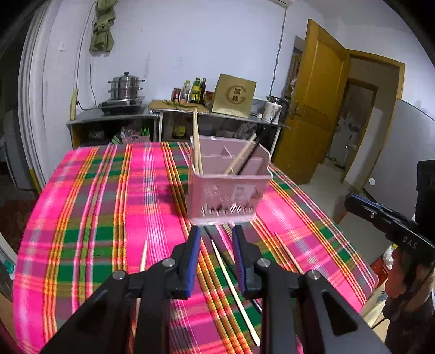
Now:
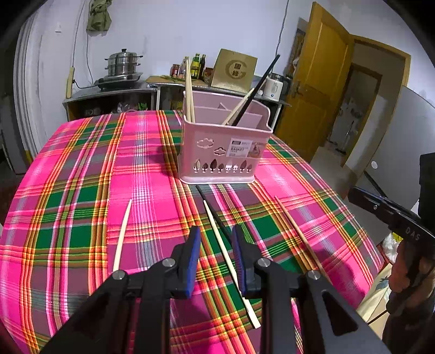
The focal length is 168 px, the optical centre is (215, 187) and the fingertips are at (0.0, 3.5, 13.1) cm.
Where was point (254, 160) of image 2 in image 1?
[256, 200]
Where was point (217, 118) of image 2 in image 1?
[222, 165]
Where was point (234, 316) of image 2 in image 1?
[240, 336]
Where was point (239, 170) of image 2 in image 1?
[242, 210]
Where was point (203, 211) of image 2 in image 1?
[211, 251]
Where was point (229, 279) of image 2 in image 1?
[235, 308]
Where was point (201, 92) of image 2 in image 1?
[207, 138]
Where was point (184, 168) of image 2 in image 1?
[193, 211]
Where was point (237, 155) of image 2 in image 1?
[240, 199]
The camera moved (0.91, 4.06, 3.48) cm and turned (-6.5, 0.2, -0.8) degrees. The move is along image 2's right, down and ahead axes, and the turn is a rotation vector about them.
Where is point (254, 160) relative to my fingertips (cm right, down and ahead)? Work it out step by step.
In image 1: (256, 200)
Lens distortion: too large to triangulate
Depth ≈ 29.1 cm
Right of the camera ≈ 7.1 cm
Down from the camera ≈ -4.8 cm
Offset = (right, down, depth) - fingertips = (7.1, -4.8, 29.1) - (0.0, 3.5, 13.1) = (7.1, -8.3, 16.0) cm
Would the fingertips close on that exact spot? no
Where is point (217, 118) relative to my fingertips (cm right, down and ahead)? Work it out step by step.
In image 1: (222, 165)
Lens distortion: too large to triangulate
Depth ≈ 26.4 cm
Right of the camera ≈ 0.3 cm
Down from the camera ≈ -11.5 cm
Offset = (right, down, depth) - fingertips = (0.3, -11.5, 26.4) - (0.0, 3.5, 13.1) = (0.3, -15.0, 13.3) cm
Would the fingertips close on that exact spot? no
